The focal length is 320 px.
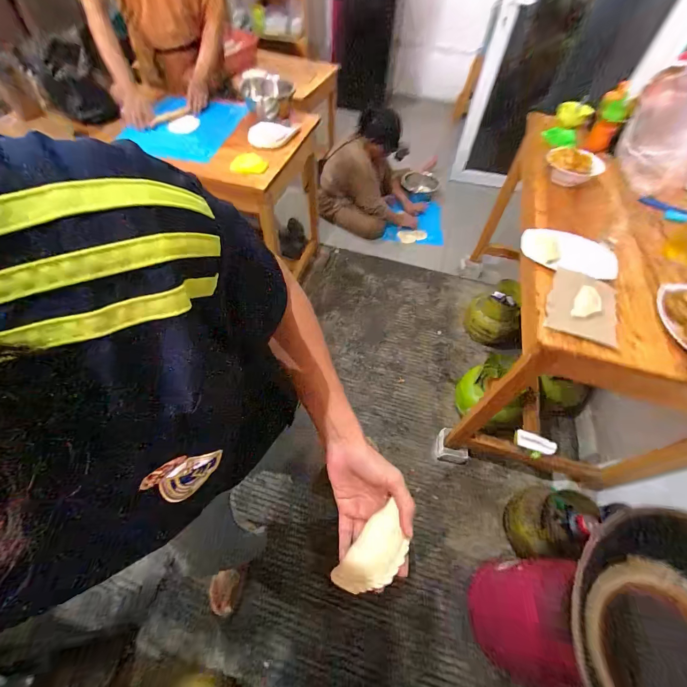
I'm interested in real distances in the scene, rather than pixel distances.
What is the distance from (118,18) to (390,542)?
1.988m

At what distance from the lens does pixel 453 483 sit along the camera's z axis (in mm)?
1268

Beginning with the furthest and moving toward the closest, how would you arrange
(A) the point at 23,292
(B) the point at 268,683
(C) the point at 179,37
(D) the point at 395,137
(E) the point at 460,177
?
1. (E) the point at 460,177
2. (D) the point at 395,137
3. (C) the point at 179,37
4. (B) the point at 268,683
5. (A) the point at 23,292

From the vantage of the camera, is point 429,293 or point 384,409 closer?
point 384,409

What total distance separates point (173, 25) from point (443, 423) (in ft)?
6.209

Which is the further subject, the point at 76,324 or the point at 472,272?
the point at 472,272

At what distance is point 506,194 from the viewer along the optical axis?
70.61 inches

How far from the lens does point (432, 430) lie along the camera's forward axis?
136.9cm

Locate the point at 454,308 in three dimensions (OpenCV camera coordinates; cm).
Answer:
(61.4, -19.5, 178.8)

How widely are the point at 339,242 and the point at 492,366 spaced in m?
1.273

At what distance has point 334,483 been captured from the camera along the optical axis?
371 millimetres

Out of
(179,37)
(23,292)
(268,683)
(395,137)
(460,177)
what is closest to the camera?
(23,292)

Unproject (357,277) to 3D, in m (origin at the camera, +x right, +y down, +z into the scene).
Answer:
(0.082, -0.391, 1.911)

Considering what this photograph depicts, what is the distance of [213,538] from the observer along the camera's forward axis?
2.594 feet

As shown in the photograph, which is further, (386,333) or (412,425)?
(386,333)

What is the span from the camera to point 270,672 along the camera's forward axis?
2.068ft

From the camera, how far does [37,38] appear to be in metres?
1.796

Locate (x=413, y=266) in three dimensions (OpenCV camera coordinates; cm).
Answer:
(42.4, -46.9, 197.1)

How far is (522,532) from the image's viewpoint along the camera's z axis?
1046 millimetres

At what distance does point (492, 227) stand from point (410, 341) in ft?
2.787

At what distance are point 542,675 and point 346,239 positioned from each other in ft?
6.611

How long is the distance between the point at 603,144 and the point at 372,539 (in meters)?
1.377

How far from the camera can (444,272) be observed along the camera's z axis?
1955 mm
